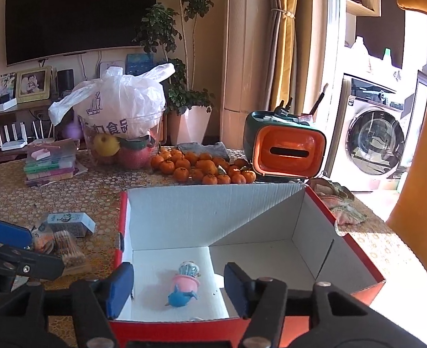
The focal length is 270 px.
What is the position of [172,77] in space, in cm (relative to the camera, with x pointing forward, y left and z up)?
(175.3, 27.1, 67.3)

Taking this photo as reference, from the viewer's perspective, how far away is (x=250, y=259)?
38.9cm

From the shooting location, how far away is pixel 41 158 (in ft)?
1.84

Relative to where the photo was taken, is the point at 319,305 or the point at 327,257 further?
the point at 327,257

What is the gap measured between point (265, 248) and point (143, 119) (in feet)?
1.26

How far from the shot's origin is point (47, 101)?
1639 millimetres

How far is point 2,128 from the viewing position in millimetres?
1572

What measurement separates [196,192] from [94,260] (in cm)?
18.5

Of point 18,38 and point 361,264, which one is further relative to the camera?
point 18,38

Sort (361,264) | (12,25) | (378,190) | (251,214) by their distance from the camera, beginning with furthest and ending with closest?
(378,190), (12,25), (251,214), (361,264)

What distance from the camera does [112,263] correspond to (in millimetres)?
355

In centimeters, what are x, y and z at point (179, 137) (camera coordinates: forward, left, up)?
(180.4, 23.3, 24.9)

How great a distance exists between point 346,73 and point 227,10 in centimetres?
85.6

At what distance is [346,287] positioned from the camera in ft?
0.93

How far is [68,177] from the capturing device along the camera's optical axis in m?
0.58

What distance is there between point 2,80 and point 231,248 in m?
2.29

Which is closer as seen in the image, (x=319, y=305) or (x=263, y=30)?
(x=319, y=305)

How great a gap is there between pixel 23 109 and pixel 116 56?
0.80 metres

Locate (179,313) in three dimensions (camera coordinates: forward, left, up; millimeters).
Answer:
(289, 38, -168)

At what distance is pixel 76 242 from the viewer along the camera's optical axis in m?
0.38

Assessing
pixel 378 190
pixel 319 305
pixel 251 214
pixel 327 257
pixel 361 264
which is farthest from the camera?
pixel 378 190

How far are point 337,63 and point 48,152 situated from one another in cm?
157.6

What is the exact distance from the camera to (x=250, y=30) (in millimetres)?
1479
